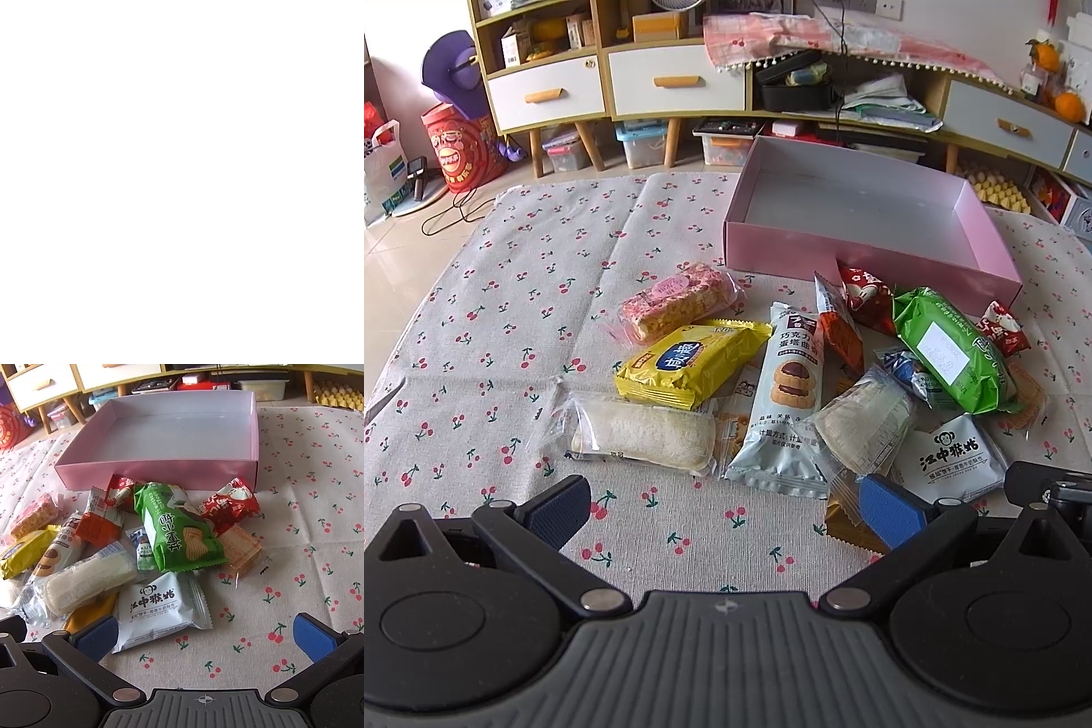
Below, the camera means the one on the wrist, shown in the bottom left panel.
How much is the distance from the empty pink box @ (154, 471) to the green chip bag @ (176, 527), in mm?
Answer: 108
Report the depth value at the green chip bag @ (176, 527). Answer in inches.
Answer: 8.2
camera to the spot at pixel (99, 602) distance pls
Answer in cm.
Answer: 22.2
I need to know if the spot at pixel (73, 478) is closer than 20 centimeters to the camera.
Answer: nope
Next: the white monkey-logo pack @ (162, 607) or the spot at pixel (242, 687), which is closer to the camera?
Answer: spot at pixel (242, 687)
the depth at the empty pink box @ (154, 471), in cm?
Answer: 28.8
